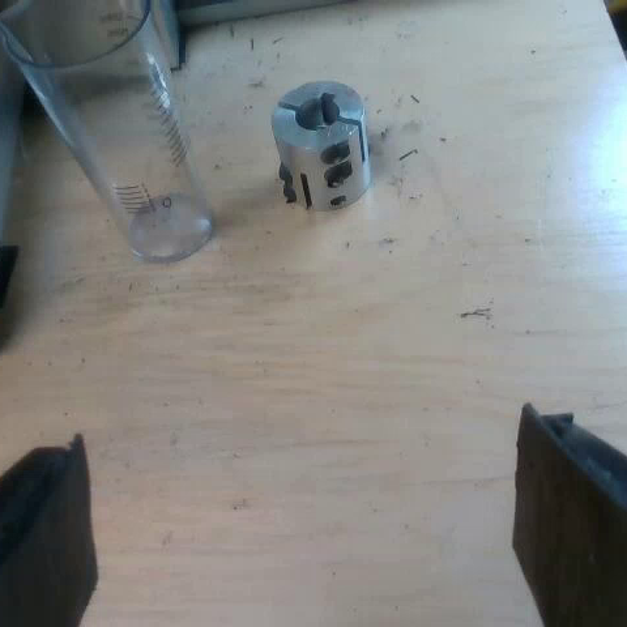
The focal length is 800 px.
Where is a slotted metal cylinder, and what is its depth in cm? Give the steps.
Position in the image: (321, 145)
Edge pixels: (313, 83), (331, 209)
Size in pixels = sqrt((331 - 313)**2 + (209 - 83)**2) = 127 px
Physical size ~ 5.5 cm
Distance = focal length * physical size / size in pixels = 800 * 5.5 / 127 = 34.6 cm
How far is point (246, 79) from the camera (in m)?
0.422
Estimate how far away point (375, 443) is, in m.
0.297
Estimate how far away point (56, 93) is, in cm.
27.2
